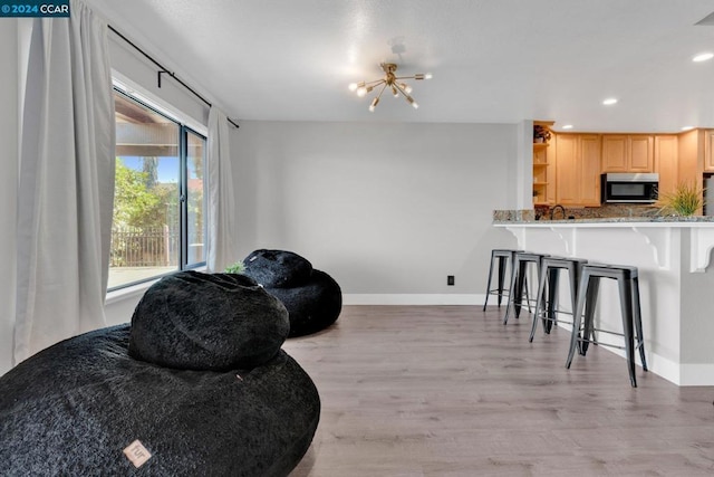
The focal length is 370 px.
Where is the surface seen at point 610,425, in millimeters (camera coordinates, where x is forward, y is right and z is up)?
(1875, 1283, -942)

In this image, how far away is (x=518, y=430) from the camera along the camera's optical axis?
1.82 meters

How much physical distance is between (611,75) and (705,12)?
3.20ft

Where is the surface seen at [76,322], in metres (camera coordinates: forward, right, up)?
(2.00, -1.51, -0.45)

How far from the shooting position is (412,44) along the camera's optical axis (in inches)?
108

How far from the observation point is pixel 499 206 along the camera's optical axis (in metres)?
4.86

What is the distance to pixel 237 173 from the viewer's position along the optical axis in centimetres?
486

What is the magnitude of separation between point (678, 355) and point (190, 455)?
2.84m

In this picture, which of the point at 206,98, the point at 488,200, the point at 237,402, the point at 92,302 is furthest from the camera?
the point at 488,200

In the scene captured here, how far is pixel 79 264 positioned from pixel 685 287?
3.66 m

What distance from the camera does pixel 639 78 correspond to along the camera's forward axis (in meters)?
3.37

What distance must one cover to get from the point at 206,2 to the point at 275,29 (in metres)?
0.46

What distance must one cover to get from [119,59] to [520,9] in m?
2.71

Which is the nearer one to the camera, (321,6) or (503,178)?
(321,6)

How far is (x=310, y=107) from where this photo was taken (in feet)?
14.0

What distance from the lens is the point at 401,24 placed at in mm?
2459

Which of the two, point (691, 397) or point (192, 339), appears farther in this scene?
point (691, 397)

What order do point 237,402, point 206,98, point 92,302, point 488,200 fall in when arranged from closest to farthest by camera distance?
1. point 237,402
2. point 92,302
3. point 206,98
4. point 488,200

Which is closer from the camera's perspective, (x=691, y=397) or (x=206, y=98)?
(x=691, y=397)

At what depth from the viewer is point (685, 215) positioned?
2.87 metres

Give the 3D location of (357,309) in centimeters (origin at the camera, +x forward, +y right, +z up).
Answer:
(456, 1, -88)

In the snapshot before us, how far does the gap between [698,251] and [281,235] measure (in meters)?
4.03

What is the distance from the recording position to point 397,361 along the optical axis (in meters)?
2.80
